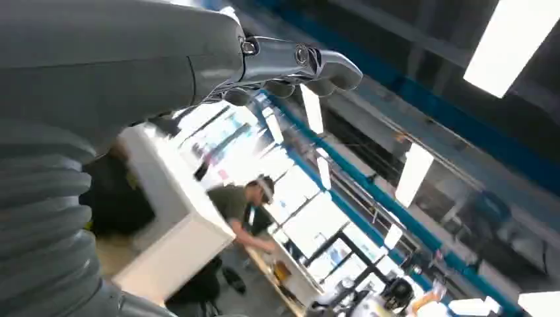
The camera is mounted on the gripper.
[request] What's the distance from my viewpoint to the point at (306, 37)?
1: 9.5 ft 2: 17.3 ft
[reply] 1
